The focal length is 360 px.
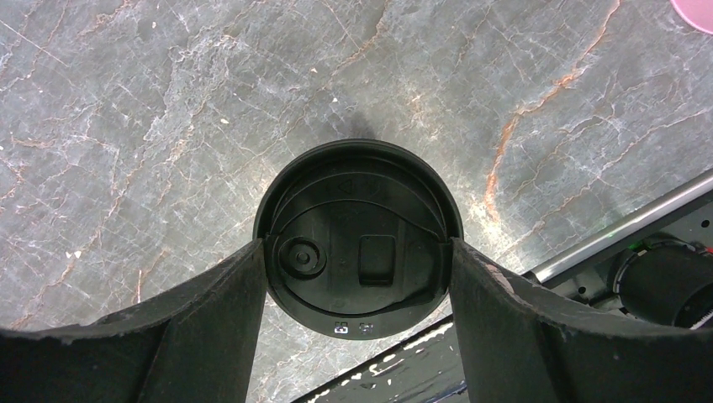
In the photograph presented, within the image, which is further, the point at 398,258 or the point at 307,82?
the point at 307,82

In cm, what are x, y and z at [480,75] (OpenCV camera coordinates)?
(8.1, -8.8, 25.0)

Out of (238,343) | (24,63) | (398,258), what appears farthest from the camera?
(24,63)

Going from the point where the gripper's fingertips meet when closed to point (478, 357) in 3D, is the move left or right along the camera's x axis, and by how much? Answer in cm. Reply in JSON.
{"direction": "right", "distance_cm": 3.7}

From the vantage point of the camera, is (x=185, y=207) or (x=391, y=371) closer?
(x=185, y=207)

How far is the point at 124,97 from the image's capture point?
25.2cm

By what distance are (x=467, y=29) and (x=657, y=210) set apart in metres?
0.200

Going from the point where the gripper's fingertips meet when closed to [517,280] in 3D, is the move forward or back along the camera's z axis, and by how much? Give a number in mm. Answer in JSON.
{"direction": "back", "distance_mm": 49}

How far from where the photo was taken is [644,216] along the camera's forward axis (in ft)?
0.905

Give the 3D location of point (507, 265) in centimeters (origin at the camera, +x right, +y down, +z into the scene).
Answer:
(11.5, 5.0, 28.9)

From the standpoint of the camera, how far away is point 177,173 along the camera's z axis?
0.876ft

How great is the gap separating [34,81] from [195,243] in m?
0.154

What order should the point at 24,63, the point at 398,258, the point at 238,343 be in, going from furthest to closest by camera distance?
the point at 24,63
the point at 398,258
the point at 238,343

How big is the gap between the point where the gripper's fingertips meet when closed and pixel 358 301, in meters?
0.022

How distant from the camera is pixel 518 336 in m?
0.081

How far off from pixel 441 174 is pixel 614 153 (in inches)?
5.04

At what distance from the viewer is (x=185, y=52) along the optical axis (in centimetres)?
24.4

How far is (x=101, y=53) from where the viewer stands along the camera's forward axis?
24.4 cm

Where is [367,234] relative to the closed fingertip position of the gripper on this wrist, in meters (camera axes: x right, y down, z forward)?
(0.004, -0.006, -0.007)

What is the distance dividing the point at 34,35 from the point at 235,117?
140mm

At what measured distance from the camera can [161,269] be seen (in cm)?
28.8

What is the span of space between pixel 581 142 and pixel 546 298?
0.221m

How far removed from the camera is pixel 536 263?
288 millimetres

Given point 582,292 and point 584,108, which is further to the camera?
point 582,292

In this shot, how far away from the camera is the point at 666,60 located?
0.811 feet

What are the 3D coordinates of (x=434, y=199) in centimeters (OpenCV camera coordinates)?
(2.9, -0.1, 14.9)

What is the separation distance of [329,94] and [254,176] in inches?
3.20
